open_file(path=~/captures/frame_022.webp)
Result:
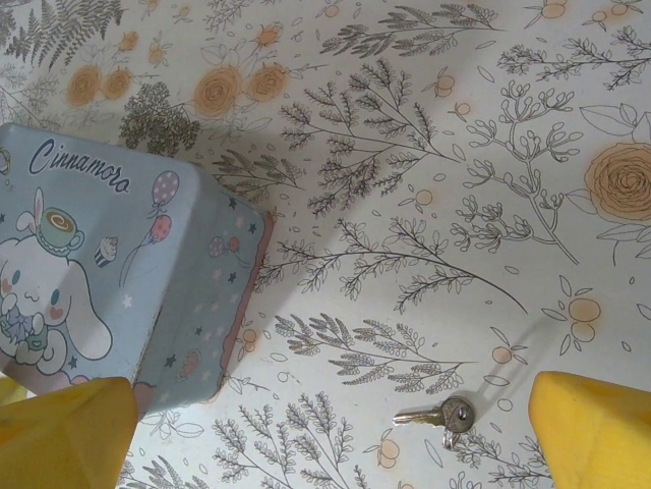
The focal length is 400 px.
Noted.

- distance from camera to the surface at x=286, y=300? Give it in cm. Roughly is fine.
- 24 cm.
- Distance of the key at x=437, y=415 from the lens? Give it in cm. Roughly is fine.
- 19 cm.
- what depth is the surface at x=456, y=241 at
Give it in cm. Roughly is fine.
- 21 cm.
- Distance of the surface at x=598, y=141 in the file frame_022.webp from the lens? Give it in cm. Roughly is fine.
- 19 cm.
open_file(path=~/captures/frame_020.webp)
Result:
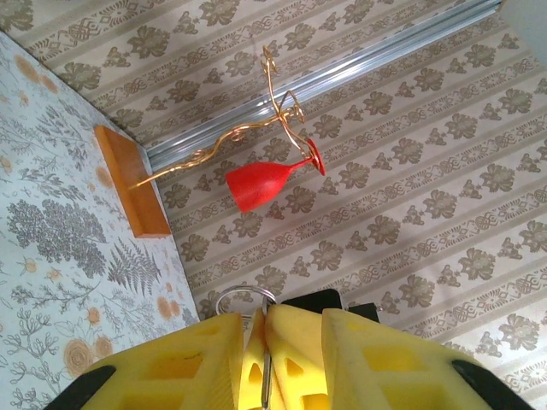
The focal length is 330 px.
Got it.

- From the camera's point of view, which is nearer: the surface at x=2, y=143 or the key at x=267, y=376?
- The key at x=267, y=376.
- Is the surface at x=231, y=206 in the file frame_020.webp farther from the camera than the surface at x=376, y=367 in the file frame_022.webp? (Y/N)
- Y.
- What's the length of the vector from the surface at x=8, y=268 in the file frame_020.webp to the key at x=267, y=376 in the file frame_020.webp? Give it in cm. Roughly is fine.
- 32 cm.
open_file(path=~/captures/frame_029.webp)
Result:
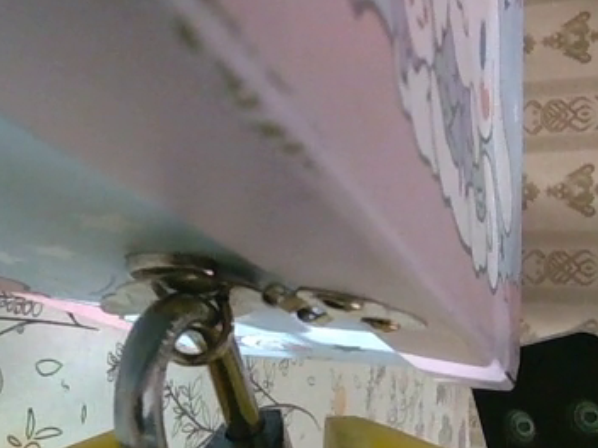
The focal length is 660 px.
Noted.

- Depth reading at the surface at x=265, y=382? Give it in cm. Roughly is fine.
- 20 cm.
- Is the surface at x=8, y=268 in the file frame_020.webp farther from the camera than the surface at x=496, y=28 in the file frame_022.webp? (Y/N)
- Y.
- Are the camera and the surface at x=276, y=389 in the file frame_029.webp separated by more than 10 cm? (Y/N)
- Y.
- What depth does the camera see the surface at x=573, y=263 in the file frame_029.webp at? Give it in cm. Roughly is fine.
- 63 cm.
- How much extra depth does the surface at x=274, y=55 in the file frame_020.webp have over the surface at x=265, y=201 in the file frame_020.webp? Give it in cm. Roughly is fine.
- 11 cm.
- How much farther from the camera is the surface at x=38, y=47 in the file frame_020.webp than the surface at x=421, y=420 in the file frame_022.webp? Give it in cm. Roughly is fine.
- 30 cm.
